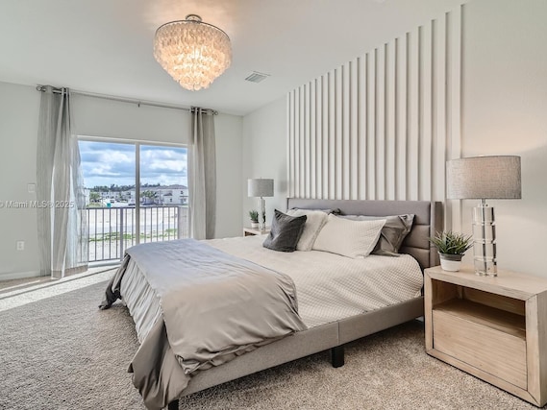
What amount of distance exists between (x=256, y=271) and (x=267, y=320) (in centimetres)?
31

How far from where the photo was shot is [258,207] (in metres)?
5.32

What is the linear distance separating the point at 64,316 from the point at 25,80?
10.5ft

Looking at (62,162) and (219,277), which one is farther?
(62,162)

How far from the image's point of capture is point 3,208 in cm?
386

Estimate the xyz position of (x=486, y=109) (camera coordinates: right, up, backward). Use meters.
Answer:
(1.63, 0.73, -2.36)

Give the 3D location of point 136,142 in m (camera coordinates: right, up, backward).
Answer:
(-2.28, 1.04, -4.84)

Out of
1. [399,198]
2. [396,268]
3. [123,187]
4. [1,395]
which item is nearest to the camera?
[1,395]

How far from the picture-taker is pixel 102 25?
8.41ft

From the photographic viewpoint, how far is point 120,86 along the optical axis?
404 cm

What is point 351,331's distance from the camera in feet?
6.83

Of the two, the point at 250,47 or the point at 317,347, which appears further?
the point at 250,47

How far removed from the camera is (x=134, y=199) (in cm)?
486

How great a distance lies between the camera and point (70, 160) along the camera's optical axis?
164 inches

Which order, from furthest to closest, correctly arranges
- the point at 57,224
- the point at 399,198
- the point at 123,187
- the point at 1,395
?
1. the point at 123,187
2. the point at 57,224
3. the point at 399,198
4. the point at 1,395

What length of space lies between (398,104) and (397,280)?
168 cm

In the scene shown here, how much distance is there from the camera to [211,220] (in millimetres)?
5245

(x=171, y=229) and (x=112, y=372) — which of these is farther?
(x=171, y=229)

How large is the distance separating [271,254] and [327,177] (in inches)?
62.3

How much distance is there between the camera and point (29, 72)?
139 inches

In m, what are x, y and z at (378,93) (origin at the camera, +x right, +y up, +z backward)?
(1.07, 1.14, -3.11)

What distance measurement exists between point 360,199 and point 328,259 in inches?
46.8

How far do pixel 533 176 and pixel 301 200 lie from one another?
2.41 meters
